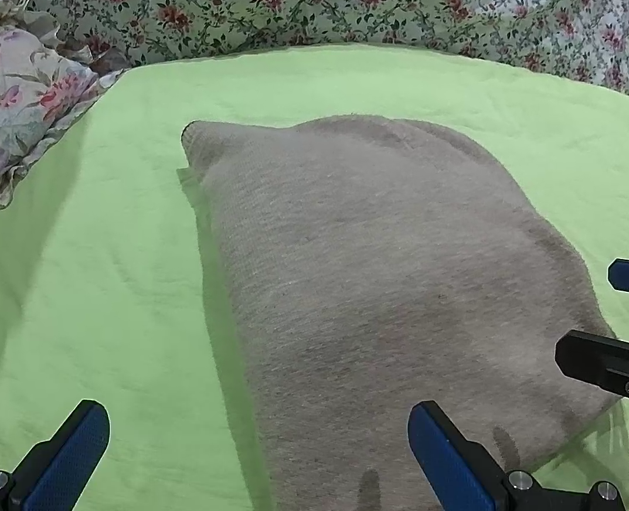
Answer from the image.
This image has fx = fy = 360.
The point at (302, 283) appears at a camera distance of 174 millimeters.
Measured from the camera, the farther of the point at (507, 450) and the point at (244, 34) is the point at (244, 34).
From the lens, the point at (425, 235) is about 202 millimeters away.
A straight line from the point at (175, 402) to the point at (244, 34) would be 512 millimeters long.
The distance from the camera to the point at (175, 402) is 188 millimeters.
The point at (34, 507) appears at a camera distance of 46 millimeters.
The distance between the lens and the point at (117, 305) is 234 millimeters.
